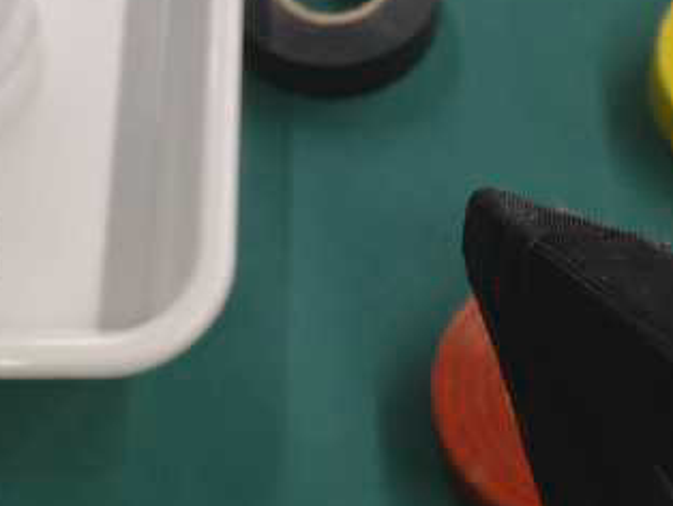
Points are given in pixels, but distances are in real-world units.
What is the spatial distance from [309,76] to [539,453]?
27.2cm

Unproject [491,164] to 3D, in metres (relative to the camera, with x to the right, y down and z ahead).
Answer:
(0.045, -0.026, 0.404)

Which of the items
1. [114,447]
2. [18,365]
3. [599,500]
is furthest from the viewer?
[114,447]

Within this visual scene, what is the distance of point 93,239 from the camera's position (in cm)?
39.4

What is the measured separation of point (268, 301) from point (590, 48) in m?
0.13

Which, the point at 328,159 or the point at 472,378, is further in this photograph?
the point at 328,159

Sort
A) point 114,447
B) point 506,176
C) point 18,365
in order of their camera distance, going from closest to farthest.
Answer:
point 18,365
point 114,447
point 506,176

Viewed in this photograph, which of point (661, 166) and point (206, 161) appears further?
point (661, 166)

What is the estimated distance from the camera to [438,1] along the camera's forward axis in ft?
1.34

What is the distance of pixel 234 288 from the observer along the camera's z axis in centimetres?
38.7

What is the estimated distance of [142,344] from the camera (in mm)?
329

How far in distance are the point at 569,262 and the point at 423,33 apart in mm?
284

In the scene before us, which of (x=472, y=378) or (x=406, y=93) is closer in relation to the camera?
(x=472, y=378)

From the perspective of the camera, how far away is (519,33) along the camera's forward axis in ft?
1.39

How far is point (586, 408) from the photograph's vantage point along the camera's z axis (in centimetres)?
13.8

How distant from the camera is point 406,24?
40.6 centimetres

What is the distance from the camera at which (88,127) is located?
0.41 metres

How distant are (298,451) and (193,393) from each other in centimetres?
3.3

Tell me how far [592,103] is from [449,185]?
0.169 ft

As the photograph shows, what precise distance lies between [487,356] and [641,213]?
0.07 metres

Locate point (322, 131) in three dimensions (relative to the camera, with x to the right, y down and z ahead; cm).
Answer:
(-0.4, -3.6, 41.0)

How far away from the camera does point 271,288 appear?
15.22 inches

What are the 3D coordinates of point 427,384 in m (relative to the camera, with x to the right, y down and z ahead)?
(0.024, 0.035, 0.373)
